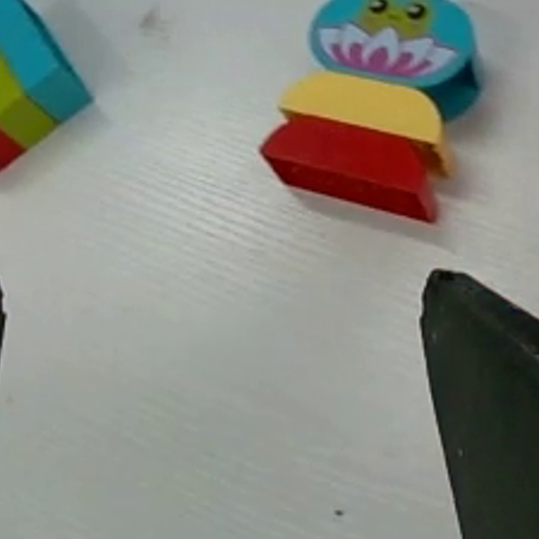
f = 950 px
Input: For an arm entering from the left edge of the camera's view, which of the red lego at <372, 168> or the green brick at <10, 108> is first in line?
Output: The green brick
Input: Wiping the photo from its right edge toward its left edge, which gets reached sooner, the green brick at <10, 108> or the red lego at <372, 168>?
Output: The red lego
